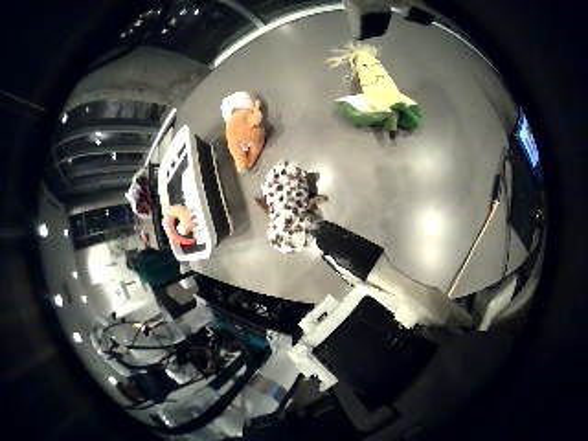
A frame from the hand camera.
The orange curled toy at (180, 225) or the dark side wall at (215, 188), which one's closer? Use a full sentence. Comparing the dark side wall at (215, 188) with the orange curled toy at (180, 225), the nearer to the camera is the dark side wall.
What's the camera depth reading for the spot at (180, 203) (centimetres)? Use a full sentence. The camera sees the spot at (180, 203) at a depth of 46.5 cm.
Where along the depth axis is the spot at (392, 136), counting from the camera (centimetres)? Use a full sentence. As far as I can tell, the spot at (392, 136) is 17.2 cm from the camera.
